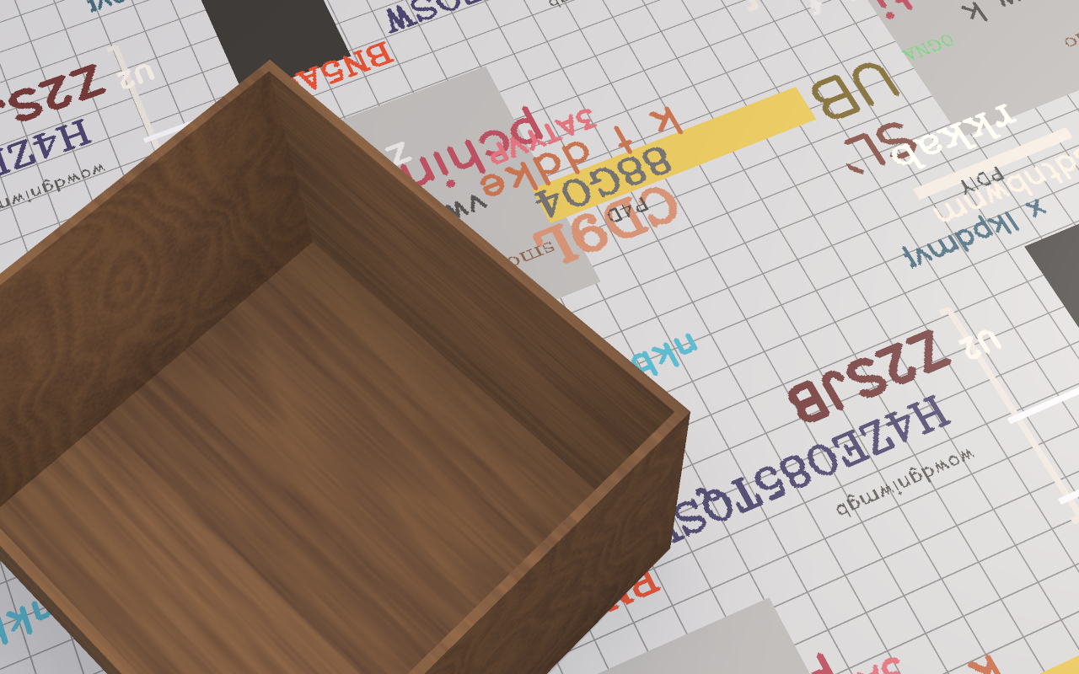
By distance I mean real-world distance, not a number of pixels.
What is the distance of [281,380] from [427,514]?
2.19 inches

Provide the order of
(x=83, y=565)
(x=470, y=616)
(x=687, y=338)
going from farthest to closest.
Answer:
(x=687, y=338), (x=83, y=565), (x=470, y=616)

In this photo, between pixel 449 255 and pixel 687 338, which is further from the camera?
pixel 687 338

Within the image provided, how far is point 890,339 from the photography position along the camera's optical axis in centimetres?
46.8

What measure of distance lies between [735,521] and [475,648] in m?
0.11

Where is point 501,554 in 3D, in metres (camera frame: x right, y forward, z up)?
(-0.009, 0.439, -0.055)

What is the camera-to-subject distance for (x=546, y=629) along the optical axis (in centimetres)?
39.7

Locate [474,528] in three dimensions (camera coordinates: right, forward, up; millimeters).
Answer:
(-17, 442, -49)

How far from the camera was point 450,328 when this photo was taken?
0.44m

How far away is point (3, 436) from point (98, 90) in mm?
128

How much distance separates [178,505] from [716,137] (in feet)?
0.60

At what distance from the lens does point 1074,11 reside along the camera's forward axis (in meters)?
0.52

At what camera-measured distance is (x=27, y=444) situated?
437mm

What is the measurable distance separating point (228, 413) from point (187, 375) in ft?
0.05

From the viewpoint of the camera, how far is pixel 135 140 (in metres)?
0.50

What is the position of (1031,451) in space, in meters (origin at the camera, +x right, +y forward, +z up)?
(0.128, 0.453, -0.030)

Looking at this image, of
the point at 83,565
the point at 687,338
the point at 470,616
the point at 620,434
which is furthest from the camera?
the point at 687,338

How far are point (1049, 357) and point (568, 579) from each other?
6.38 inches

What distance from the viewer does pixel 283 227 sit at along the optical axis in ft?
1.52

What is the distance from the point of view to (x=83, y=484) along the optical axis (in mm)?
449

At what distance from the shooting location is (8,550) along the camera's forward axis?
356 millimetres

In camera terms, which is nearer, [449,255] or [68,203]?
[449,255]
